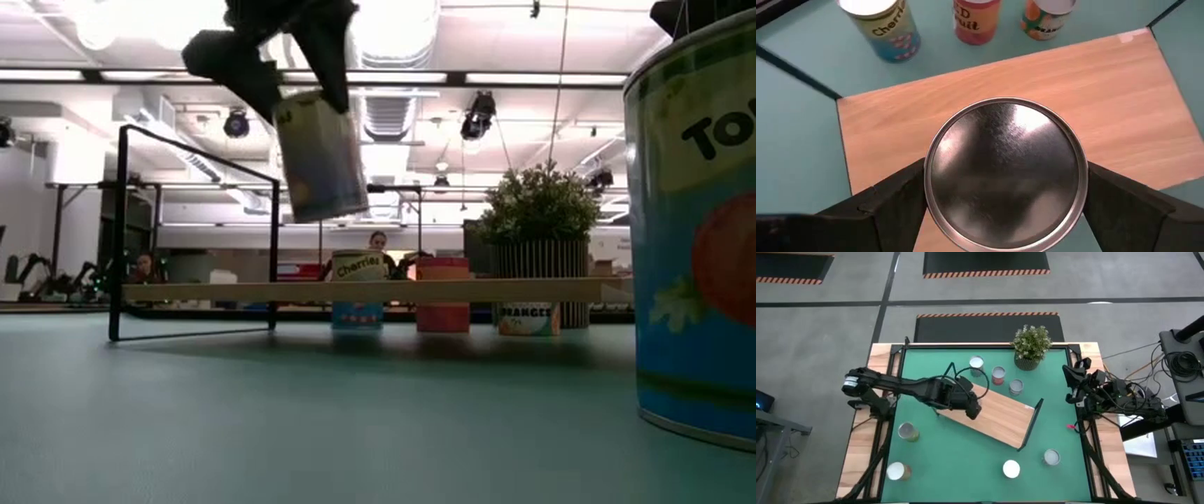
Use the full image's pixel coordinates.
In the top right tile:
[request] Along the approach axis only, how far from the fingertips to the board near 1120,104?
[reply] approximately 7 inches
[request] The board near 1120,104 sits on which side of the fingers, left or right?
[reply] right
